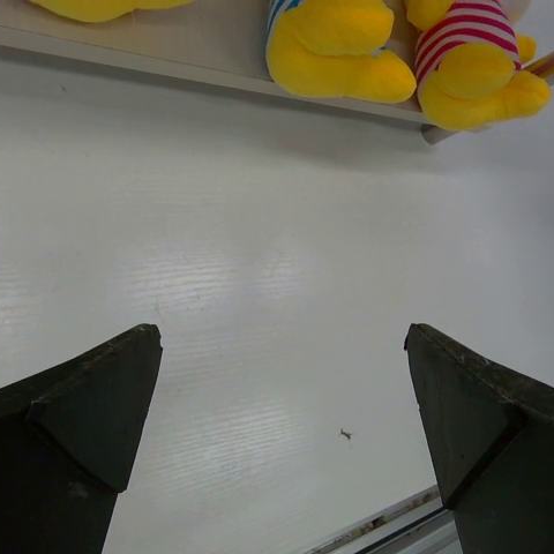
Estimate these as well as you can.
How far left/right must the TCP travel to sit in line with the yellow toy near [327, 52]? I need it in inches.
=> With respect to the gripper tips, the lateral displacement of the yellow toy near [327, 52] is 0.9 inches to the right.
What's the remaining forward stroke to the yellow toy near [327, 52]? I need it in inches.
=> The approach depth from the fingertips to the yellow toy near [327, 52] is about 7.3 inches.
